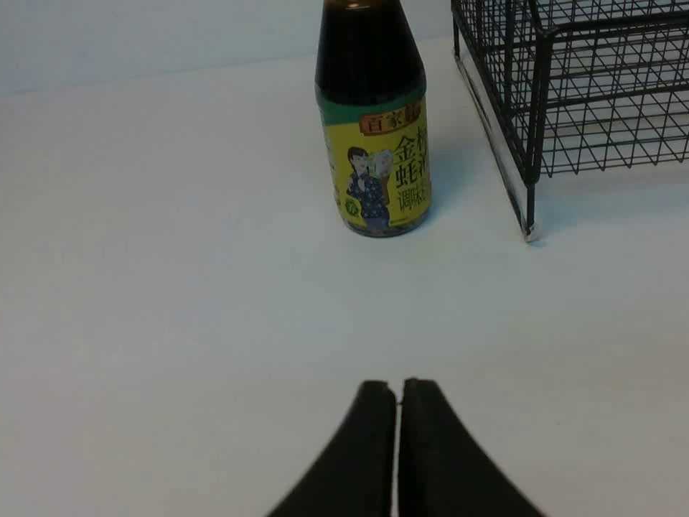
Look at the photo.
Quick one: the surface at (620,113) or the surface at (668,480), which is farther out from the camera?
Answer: the surface at (620,113)
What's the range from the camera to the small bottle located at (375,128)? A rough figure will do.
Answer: 327 millimeters
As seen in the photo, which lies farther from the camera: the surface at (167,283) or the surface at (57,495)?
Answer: the surface at (167,283)
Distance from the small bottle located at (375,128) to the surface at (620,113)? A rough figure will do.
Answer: 218 millimeters
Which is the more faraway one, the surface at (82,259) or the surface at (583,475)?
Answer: the surface at (82,259)
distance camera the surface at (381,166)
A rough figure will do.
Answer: 343 millimeters
